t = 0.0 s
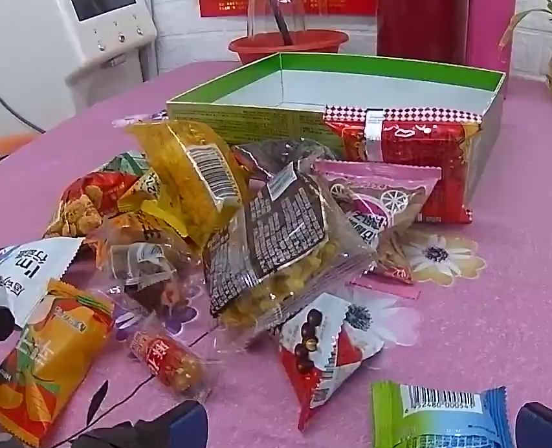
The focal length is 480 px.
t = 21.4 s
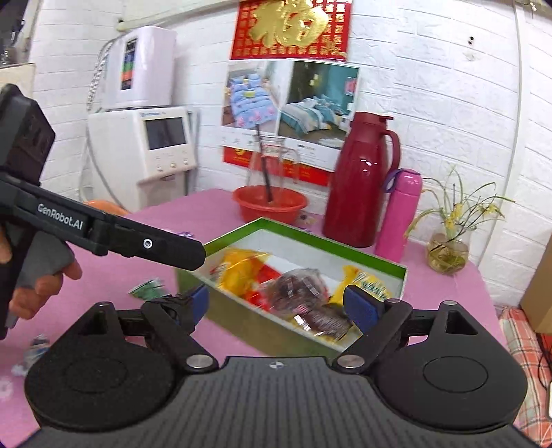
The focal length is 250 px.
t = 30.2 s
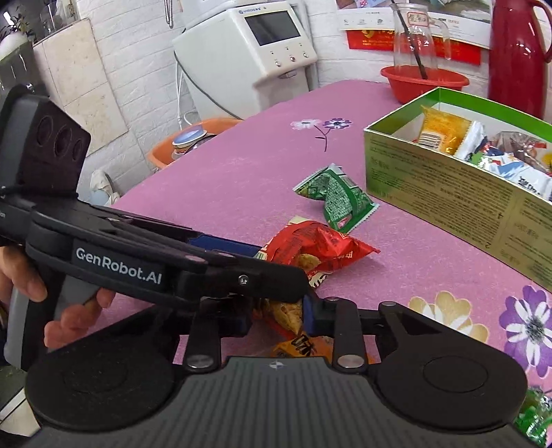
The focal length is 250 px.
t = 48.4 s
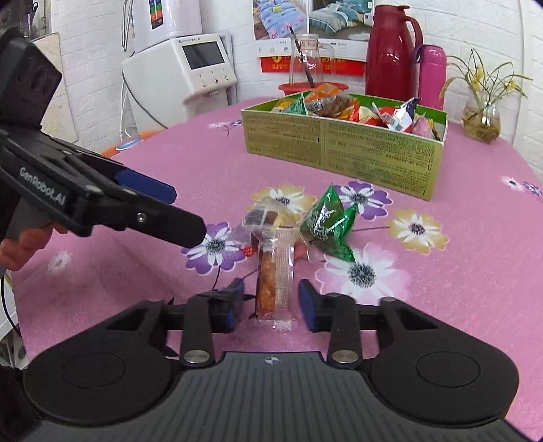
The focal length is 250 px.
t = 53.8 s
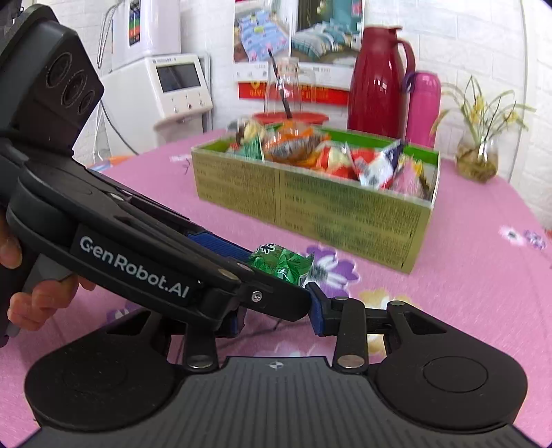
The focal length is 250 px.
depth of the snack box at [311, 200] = 227 mm
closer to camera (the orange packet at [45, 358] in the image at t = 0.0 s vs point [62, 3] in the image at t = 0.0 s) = The orange packet at [45, 358] in the image at t = 0.0 s
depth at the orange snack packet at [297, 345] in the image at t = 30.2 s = 120 mm
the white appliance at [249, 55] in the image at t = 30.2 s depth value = 535 mm
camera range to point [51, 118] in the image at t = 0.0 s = 894 mm
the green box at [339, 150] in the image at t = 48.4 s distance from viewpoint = 282 mm
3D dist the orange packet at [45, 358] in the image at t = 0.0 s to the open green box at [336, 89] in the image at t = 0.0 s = 452 mm
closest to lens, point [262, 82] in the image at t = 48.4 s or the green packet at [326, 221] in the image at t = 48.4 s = The green packet at [326, 221] in the image at t = 48.4 s
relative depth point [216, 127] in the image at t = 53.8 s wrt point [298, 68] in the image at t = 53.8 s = 339 mm
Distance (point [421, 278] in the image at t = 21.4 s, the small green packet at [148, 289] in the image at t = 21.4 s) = 489 mm
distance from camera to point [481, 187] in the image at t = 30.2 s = 134 mm
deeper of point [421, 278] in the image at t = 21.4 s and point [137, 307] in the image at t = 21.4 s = Point [421, 278] in the image at t = 21.4 s
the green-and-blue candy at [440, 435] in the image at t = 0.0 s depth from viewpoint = 162 mm
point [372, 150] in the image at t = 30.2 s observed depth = 203 mm
